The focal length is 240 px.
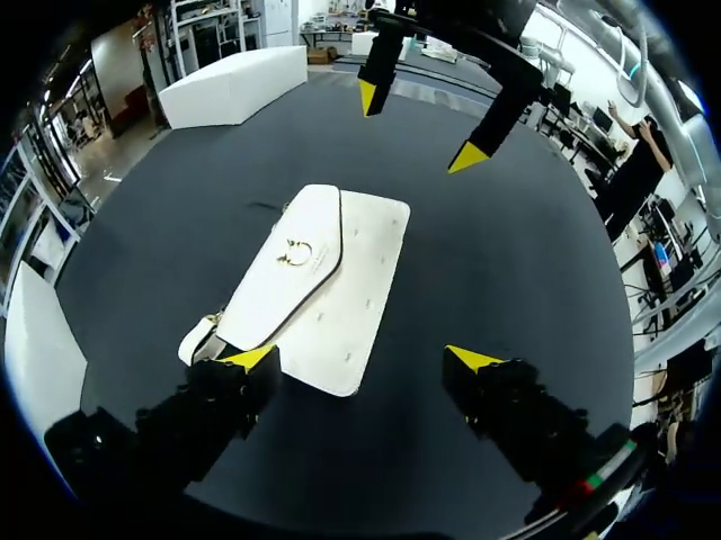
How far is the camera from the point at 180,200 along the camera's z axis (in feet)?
1.049

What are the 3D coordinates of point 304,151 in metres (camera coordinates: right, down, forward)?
(-0.101, -0.215, 0.392)

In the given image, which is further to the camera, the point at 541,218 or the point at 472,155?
the point at 541,218

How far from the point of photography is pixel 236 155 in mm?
383

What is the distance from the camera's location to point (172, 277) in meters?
0.249

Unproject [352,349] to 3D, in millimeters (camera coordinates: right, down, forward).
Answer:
(-6, 63, 177)

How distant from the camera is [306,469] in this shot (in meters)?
0.163

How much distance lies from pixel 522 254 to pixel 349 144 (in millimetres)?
360

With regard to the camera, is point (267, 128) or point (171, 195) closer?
point (171, 195)

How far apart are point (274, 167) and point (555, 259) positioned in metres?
0.516

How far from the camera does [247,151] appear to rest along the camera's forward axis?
1.284 ft

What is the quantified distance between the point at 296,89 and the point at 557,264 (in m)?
0.836

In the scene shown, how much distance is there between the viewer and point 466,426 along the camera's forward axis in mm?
192

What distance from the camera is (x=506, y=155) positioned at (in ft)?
1.515

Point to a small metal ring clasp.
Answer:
(295, 253)

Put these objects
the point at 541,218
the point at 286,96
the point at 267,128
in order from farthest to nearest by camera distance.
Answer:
the point at 286,96, the point at 267,128, the point at 541,218

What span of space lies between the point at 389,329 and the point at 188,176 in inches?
17.90

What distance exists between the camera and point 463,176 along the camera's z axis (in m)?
0.390
